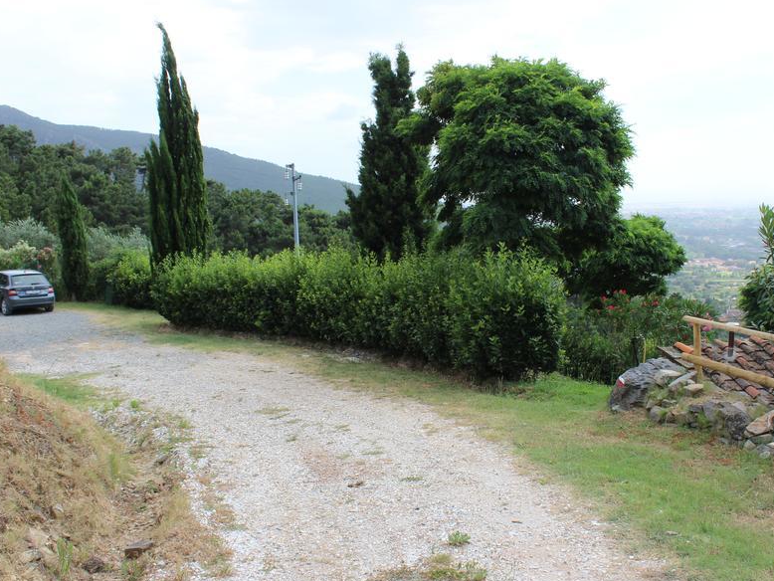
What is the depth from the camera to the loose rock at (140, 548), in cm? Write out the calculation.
Edge pixels: (123, 552), (154, 544)
Physical span parallel to the image plane ≈ 22.6 cm
Apparent span = √((154 - 123)² + (552 - 544)²) = 32 px
Focal length ≈ 710 px
Depth = focal length × physical span / apparent span = 710 × 22.6 / 32 = 501.4 cm
